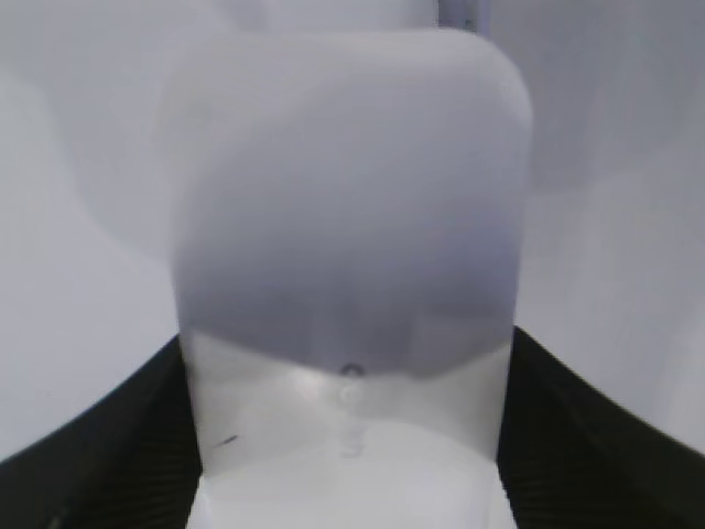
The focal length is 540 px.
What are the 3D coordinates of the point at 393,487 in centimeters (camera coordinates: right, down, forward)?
(0.8, 4.9, 11.0)

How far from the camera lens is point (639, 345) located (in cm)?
24.7

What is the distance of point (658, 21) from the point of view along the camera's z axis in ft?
0.708

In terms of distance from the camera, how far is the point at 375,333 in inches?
3.83

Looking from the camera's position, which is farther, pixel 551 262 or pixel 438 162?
pixel 551 262

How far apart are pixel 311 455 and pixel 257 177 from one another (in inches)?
2.19

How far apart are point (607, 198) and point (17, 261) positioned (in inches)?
9.21

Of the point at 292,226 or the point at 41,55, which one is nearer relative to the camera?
the point at 292,226

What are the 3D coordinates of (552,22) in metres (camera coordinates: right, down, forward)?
(0.076, -0.085, 0.210)

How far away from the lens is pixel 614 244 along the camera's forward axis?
234 millimetres

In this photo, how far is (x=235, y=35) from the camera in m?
0.194

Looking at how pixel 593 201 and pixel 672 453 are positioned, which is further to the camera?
pixel 593 201

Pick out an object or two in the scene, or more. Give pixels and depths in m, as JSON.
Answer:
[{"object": "eraser", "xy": [347, 254], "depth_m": 0.092}]

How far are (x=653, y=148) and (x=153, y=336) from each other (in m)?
0.218

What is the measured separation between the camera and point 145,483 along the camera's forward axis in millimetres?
78

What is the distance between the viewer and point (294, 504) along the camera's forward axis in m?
0.110

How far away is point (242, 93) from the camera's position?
8.5 centimetres

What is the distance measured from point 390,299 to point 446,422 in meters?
0.030
